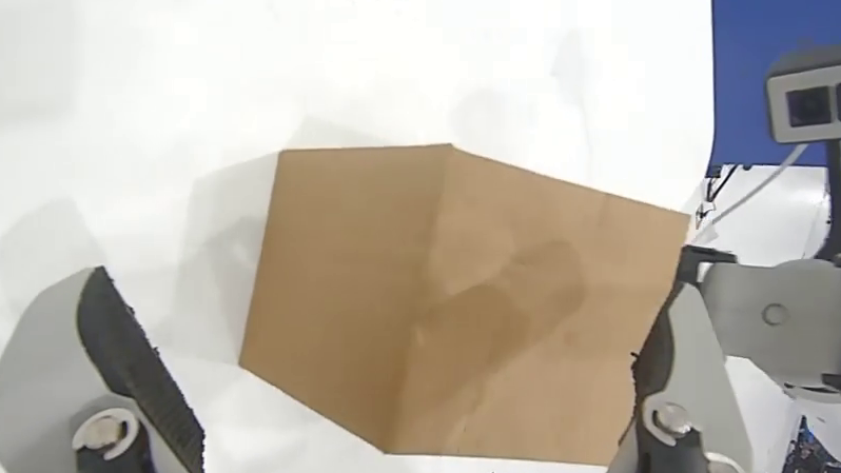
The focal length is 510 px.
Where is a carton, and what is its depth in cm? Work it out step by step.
Pixel: (453, 308)
Opposite edges: (407, 455), (492, 159)
Apparent span = √((492 - 407)² + (455 - 159)²) = 308 px
Actual span ≈ 7.9 cm
Depth = focal length · actual span / apparent span = 510 · 7.9 / 308 = 13.1 cm
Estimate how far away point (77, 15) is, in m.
0.128
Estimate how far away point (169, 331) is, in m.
0.160
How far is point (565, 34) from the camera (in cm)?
29.6
